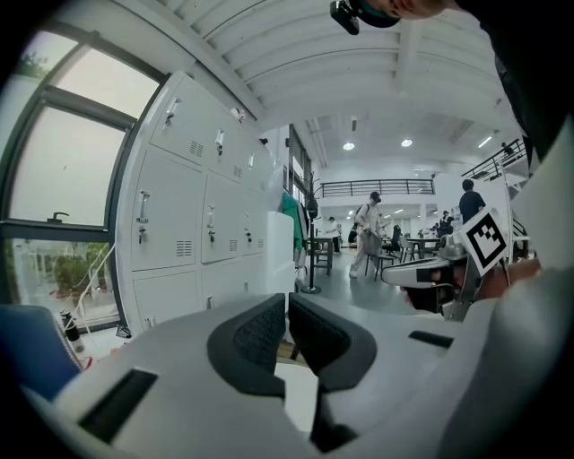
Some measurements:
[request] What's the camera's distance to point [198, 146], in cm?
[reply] 51 centimeters
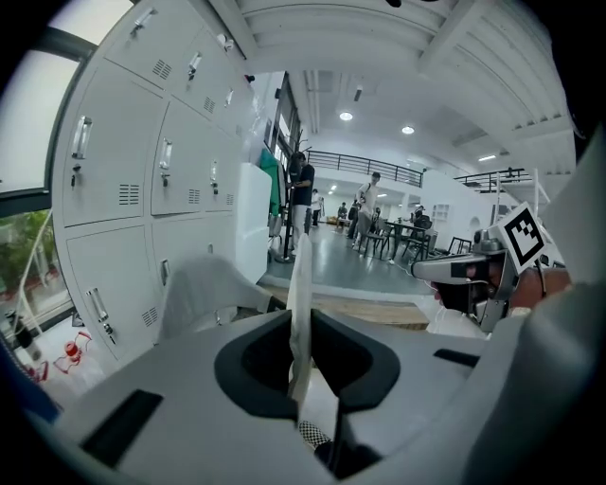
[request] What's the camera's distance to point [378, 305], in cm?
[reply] 132 centimeters
